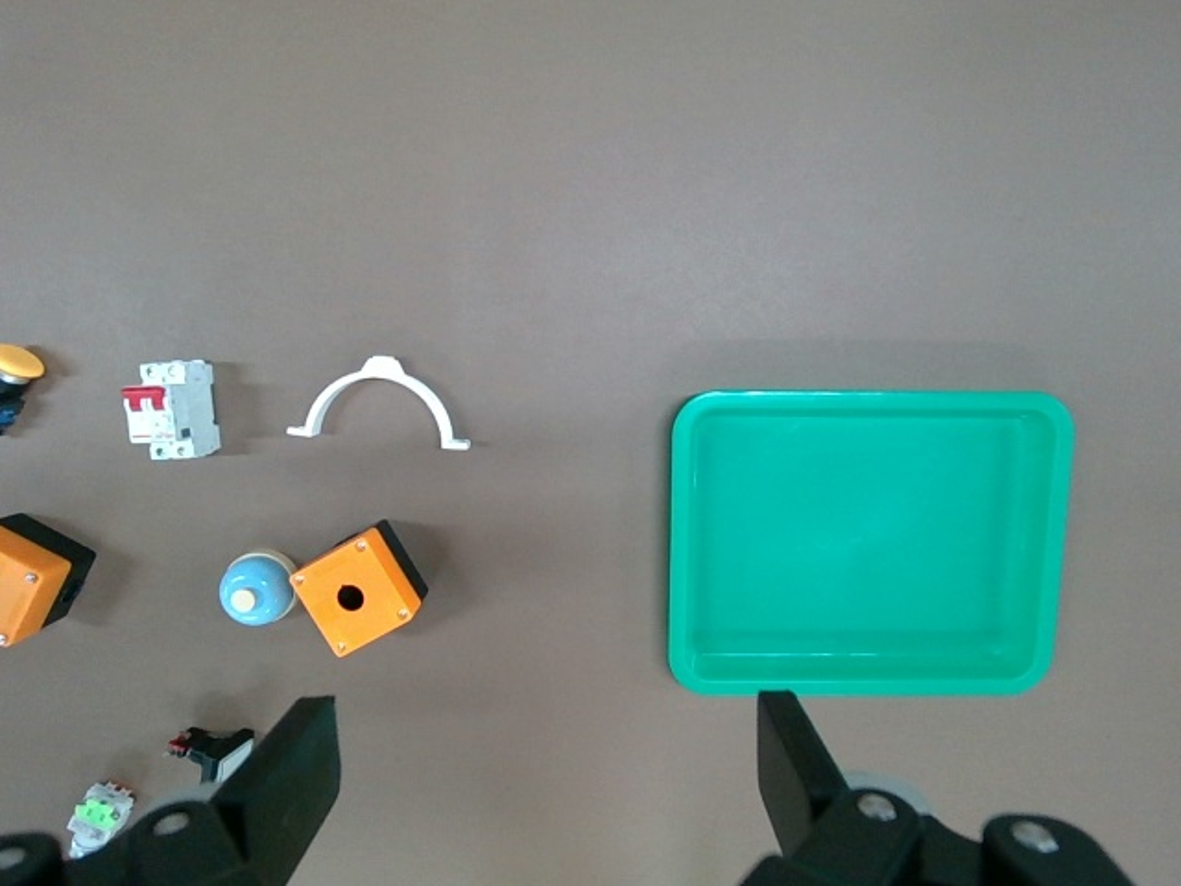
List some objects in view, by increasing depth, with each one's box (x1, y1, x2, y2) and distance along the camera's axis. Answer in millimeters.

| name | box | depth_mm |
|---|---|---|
| white circuit breaker | [122, 360, 221, 460] | 548 |
| orange black box | [292, 521, 428, 657] | 566 |
| orange black box | [0, 513, 96, 648] | 572 |
| yellow push button | [0, 343, 46, 384] | 585 |
| white curved handle | [286, 356, 471, 450] | 592 |
| blue round knob | [220, 550, 295, 626] | 595 |
| green plastic tray | [668, 391, 1074, 694] | 625 |

